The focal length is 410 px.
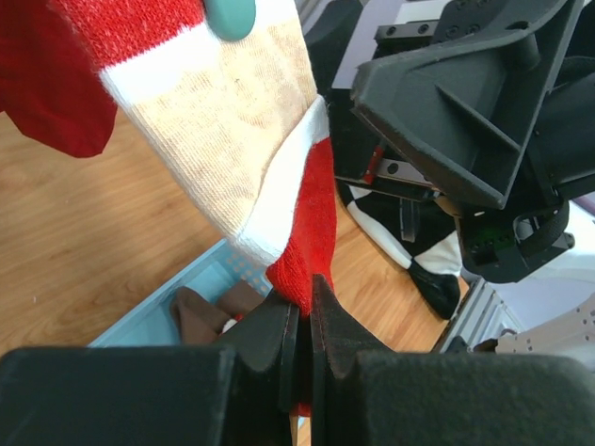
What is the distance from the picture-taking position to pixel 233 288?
524mm

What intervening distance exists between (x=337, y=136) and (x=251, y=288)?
0.36 metres

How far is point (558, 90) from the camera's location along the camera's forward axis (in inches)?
8.89

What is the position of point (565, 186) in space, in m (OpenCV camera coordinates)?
(0.170, -0.023, 0.253)

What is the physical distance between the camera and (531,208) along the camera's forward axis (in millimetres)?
267

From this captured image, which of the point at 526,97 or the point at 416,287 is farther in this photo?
the point at 416,287

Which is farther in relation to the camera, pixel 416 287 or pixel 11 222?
pixel 416 287

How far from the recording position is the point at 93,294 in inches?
18.30

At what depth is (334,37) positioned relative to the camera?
0.711ft

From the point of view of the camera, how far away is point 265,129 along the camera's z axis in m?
0.11

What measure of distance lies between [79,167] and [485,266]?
49.0 centimetres

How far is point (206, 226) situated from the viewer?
0.59 metres

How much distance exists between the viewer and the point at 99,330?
17.77 inches

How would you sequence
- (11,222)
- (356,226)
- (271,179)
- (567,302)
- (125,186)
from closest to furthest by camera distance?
1. (271,179)
2. (11,222)
3. (125,186)
4. (356,226)
5. (567,302)

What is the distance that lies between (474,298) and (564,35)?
803 mm

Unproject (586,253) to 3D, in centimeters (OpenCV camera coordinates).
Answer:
(21.9, 2.3, 30.1)

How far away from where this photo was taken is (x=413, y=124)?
0.417 ft

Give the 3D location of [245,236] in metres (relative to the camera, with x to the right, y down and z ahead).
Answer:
(-0.012, 0.003, 0.092)

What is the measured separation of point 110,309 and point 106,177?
0.588 ft

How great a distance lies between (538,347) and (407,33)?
1.586 ft

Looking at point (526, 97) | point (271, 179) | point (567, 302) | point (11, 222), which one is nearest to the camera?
point (271, 179)

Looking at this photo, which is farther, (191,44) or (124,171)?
(124,171)

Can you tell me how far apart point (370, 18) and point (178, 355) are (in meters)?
0.25
